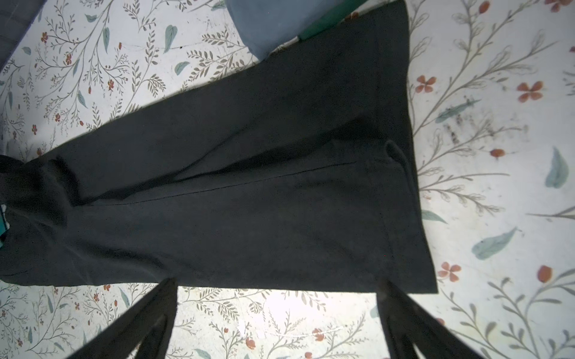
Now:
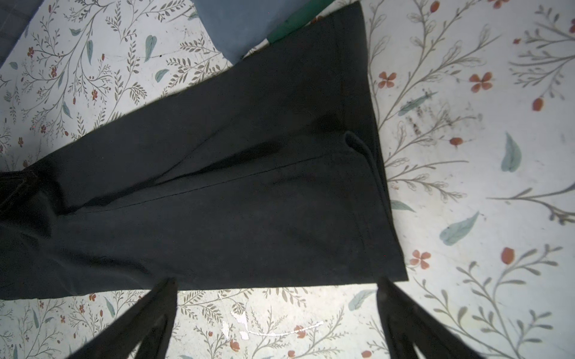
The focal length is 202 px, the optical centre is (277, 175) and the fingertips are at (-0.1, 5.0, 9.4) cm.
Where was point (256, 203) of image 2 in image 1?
[280, 206]
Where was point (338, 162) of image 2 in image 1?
[371, 170]
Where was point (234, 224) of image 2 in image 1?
[255, 225]
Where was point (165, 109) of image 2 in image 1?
[186, 103]
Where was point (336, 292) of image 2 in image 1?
[358, 299]
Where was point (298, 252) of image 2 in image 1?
[322, 257]
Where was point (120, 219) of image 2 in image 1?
[137, 213]
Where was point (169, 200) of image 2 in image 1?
[189, 198]
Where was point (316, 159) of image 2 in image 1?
[347, 165]
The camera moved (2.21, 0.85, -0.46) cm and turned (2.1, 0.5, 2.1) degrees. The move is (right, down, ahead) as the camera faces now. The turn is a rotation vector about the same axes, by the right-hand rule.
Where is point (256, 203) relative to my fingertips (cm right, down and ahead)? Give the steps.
Match in image 1: (280, 206)
Lens distortion: small
Corrected for the turn = (280, 206) rotated by (-2.1, -0.5, -2.1) degrees = (280, 214)
Shift in x = 280 - 256 = 24 px
Pixels from centre = 280 - 277 = 3 px
Depth = (focal length · move right - pixels from centre · move ahead) / shift = (202 · 2.21 - 3 · (-0.46)) / 24 = (446.42 - (-1.38)) / 24 = 447.8 / 24 = 18.7 cm
Right of the camera = (x - centre x) · depth / focal length = (256 - 277) · 18.7 / 202 = -1.9 cm
Down from the camera = (y - centre y) · depth / focal length = (203 - 175) · 18.7 / 202 = 2.6 cm
From the fingertips = (right, down, depth) - fingertips = (-1.9, 2.6, 18.7) - (-0.1, 5.0, 9.4) = (-1.8, -2.4, 9.3) cm
Is that point where the fingertips would close? no
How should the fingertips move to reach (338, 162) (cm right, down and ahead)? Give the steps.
Match in image 1: (371, 170)
Lens distortion: small
Corrected for the turn = (371, 170) rotated by (-2.1, -0.5, -2.1) degrees = (369, 174)
Shift in x = 369 - 338 = 31 px
Pixels from centre = 369 - 277 = 92 px
Depth = (focal length · move right - pixels from centre · move ahead) / shift = (202 · 2.21 - 92 · (-0.46)) / 31 = (446.42 - (-42.32)) / 31 = 488.74 / 31 = 15.8 cm
Right of the camera = (x - centre x) · depth / focal length = (338 - 277) · 15.8 / 202 = 4.8 cm
Down from the camera = (y - centre y) · depth / focal length = (162 - 175) · 15.8 / 202 = -1.0 cm
From the fingertips = (right, down, depth) - fingertips = (4.8, -1.0, 15.8) - (-0.1, 5.0, 9.4) = (4.9, -6.0, 6.4) cm
Is that point where the fingertips would close? no
